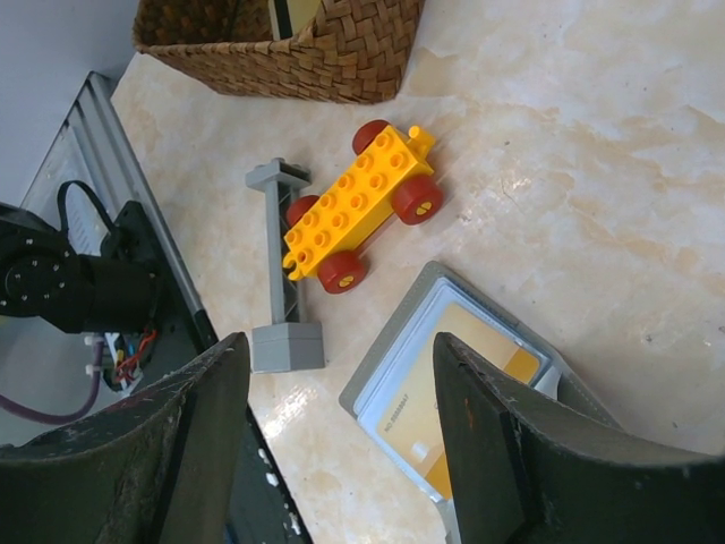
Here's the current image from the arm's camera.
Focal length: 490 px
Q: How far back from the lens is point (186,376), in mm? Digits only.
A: 103
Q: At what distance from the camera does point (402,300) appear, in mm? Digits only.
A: 279
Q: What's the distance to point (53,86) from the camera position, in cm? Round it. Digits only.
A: 55
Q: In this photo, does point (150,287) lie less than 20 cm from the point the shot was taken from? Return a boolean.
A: False
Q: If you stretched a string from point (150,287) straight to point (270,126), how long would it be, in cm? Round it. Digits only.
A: 17
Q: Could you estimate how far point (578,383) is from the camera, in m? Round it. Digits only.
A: 0.22
